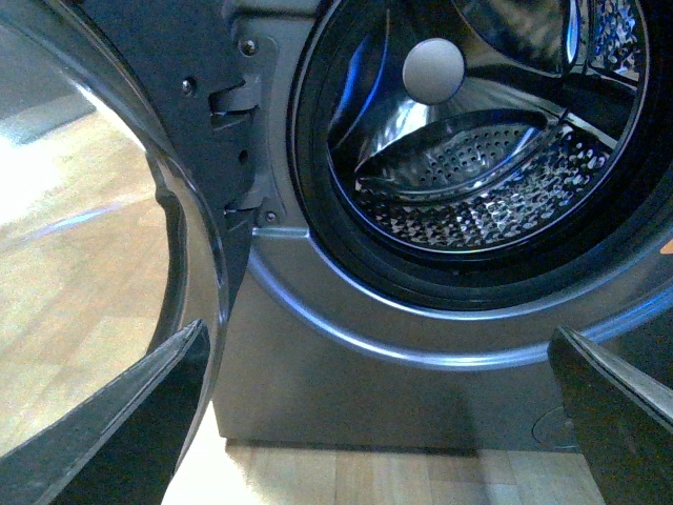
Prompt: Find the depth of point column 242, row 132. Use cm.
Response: About 33.7 centimeters.

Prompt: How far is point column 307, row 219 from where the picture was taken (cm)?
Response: About 42.5 centimeters.

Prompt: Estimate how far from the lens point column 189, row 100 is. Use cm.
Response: About 26.8 centimeters.

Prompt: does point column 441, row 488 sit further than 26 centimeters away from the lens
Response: Yes.

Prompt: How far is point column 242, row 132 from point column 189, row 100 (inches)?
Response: About 2.8 inches.

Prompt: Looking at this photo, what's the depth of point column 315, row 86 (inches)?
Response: About 13.6 inches.

